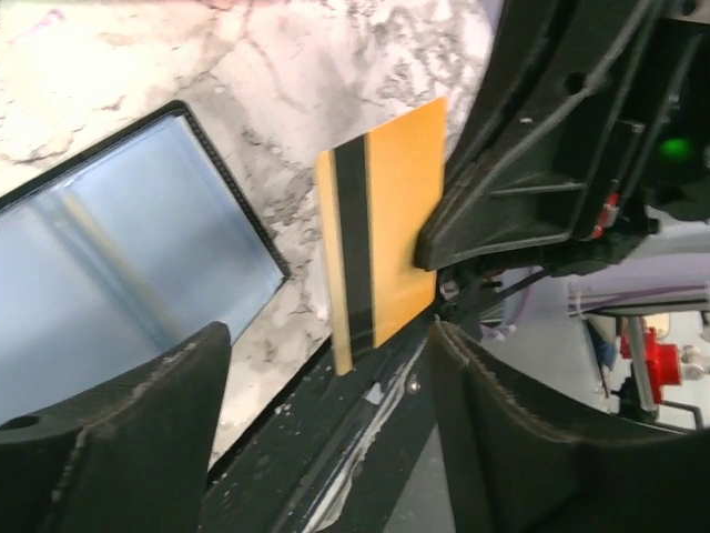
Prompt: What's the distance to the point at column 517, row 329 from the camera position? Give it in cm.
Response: 55.1 centimetres.

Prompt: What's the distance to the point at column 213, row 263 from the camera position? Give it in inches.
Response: 8.6 inches.

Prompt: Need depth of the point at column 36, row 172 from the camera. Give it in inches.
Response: 6.8 inches.

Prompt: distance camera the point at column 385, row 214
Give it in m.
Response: 0.150 metres.

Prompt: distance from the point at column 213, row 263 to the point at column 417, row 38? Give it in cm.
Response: 32.5 centimetres.

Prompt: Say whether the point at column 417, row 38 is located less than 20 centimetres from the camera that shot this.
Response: No.

